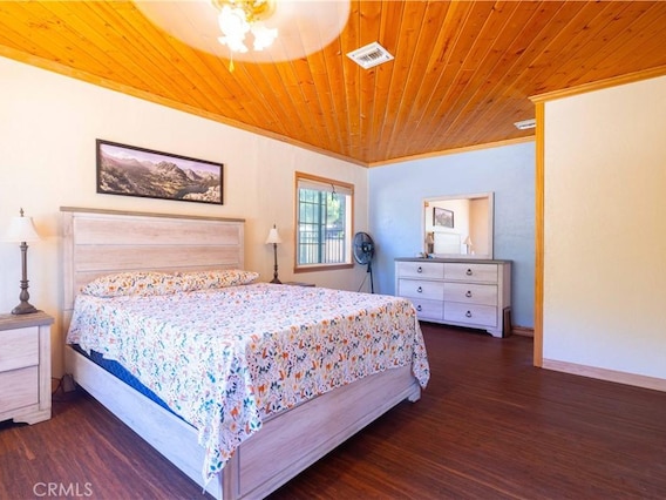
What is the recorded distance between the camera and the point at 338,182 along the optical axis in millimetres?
5308

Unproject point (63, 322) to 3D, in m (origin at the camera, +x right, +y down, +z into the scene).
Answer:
(-2.06, 0.55, 2.69)

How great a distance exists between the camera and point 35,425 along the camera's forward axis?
87.4 inches

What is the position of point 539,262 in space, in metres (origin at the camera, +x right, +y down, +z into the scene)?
(1.96, 0.12, 3.25)

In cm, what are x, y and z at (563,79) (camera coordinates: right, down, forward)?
(191, -141, 284)

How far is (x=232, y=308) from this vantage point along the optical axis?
225 cm

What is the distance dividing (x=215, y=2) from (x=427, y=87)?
71.4 inches

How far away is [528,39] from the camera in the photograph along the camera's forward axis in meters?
2.25

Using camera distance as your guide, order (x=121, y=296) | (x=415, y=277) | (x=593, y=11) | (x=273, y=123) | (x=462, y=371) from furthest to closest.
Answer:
1. (x=415, y=277)
2. (x=273, y=123)
3. (x=462, y=371)
4. (x=121, y=296)
5. (x=593, y=11)

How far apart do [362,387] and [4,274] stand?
103 inches

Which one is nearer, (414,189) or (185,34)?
(185,34)

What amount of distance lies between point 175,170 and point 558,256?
369 centimetres

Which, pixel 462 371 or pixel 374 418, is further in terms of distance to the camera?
pixel 462 371

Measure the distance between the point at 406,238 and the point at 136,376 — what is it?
4.36 meters

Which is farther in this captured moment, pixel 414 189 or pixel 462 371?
pixel 414 189

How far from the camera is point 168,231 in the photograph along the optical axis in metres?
3.24

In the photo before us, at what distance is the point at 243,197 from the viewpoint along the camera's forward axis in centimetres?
399

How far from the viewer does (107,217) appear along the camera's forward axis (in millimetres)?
2880

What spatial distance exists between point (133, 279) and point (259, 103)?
1960mm

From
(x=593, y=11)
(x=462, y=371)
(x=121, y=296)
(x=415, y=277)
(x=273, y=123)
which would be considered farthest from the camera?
(x=415, y=277)

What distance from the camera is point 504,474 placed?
5.63 ft

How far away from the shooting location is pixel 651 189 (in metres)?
2.71

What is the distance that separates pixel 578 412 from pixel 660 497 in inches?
32.6
